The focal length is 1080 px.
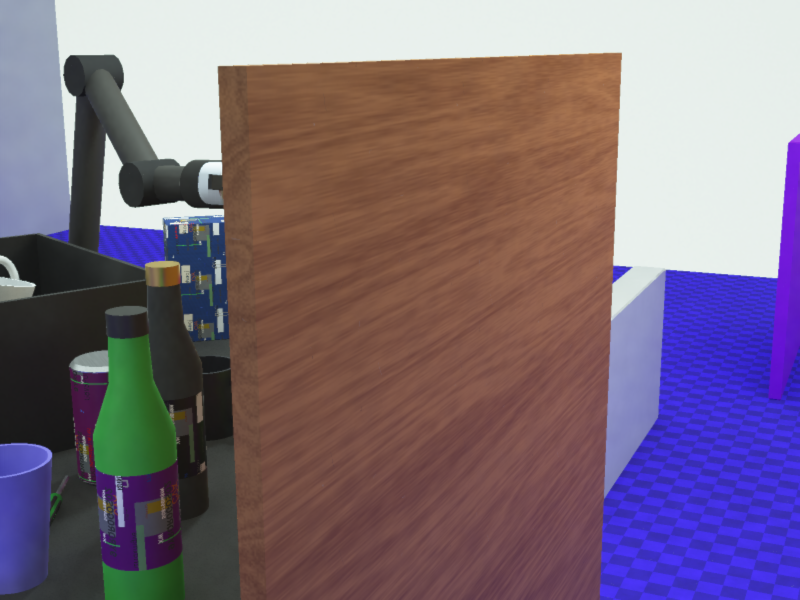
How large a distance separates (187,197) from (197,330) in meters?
0.340

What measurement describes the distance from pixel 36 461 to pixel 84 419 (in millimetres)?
157

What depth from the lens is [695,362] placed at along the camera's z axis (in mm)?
3828

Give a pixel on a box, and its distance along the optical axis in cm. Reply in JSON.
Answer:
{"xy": [200, 273], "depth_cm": 154.2}

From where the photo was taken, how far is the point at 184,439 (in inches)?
37.72

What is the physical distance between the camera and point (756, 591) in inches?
87.64

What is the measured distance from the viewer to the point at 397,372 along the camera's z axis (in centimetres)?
85.9

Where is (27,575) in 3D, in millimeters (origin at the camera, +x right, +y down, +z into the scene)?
(-293, 217, 847)

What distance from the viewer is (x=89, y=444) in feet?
3.400

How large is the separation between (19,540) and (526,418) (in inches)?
22.35

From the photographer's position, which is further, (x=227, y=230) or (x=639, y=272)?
(x=639, y=272)

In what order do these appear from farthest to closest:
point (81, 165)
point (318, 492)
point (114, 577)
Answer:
1. point (81, 165)
2. point (114, 577)
3. point (318, 492)

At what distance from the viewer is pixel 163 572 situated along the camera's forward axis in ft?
2.639

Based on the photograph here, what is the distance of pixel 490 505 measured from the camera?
1106mm

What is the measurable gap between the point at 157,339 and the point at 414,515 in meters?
0.271

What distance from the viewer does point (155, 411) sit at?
30.94 inches

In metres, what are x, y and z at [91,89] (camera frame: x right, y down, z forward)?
(-0.408, -0.278, 1.423)

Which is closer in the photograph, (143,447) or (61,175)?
(143,447)
